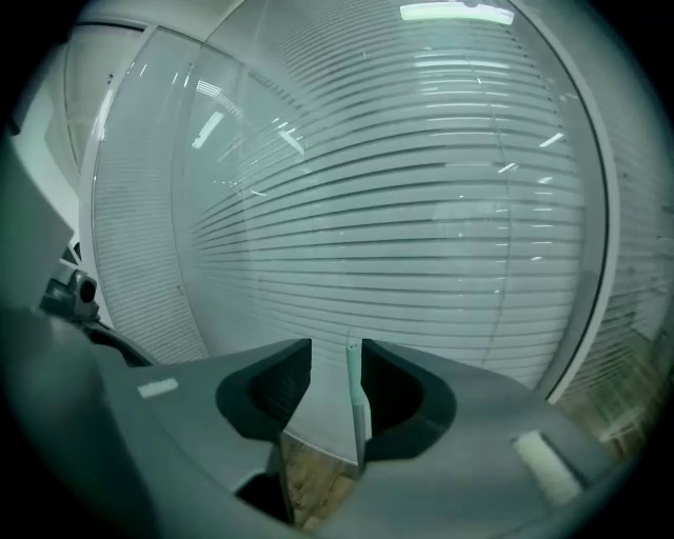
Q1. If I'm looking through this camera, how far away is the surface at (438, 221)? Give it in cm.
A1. About 17.2cm.

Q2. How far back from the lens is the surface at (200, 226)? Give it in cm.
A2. About 42.1cm.

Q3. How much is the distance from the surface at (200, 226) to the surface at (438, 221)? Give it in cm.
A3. About 62.5cm.

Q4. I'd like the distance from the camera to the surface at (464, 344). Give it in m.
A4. About 0.183m.

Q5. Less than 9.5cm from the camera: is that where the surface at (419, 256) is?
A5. Nope.

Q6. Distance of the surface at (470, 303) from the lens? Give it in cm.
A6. About 17.3cm.

